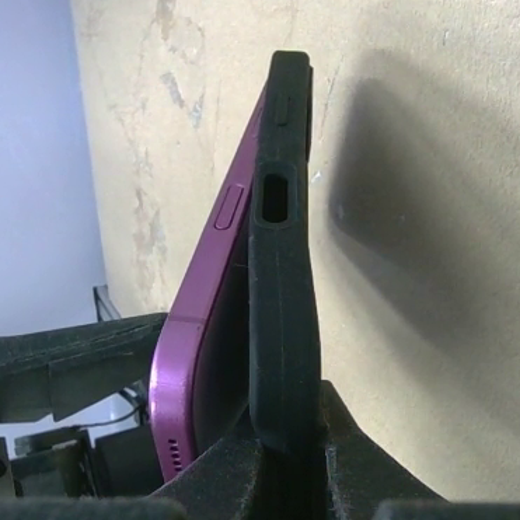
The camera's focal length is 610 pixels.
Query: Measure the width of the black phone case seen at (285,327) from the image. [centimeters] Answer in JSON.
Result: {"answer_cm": 1.2}
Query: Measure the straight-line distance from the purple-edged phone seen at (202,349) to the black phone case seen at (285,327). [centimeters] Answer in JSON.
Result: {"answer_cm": 3.1}
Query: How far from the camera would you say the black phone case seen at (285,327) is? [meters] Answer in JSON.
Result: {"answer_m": 0.111}
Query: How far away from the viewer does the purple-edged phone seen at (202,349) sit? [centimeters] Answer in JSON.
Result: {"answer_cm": 13.5}
